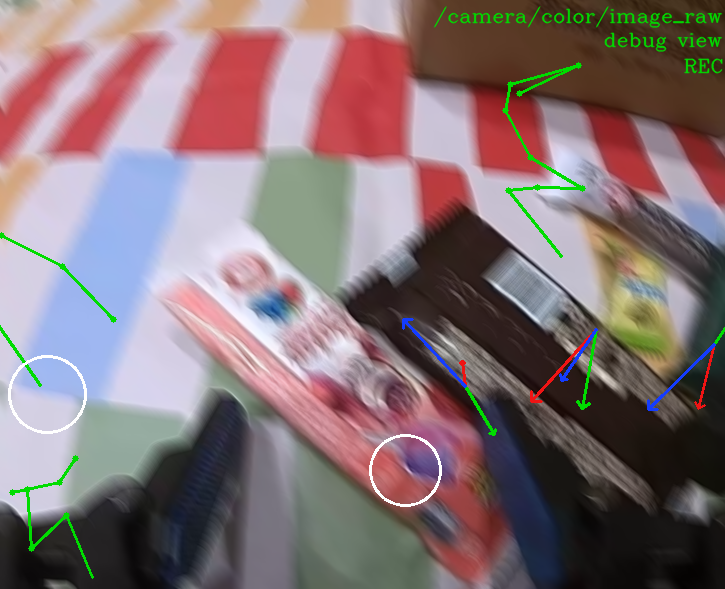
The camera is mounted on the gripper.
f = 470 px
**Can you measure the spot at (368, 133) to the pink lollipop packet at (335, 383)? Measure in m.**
~0.122 m

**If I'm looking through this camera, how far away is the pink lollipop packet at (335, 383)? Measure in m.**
~0.124 m

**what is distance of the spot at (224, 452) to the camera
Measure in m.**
~0.102 m

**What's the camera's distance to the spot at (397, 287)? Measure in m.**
~0.142 m

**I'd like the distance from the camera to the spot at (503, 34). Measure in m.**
~0.194 m

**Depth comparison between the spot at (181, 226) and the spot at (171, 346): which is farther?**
The spot at (181, 226)

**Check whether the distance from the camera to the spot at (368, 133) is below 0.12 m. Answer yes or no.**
No

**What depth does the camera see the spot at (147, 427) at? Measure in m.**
~0.125 m

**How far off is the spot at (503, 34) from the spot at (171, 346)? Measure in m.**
~0.201 m

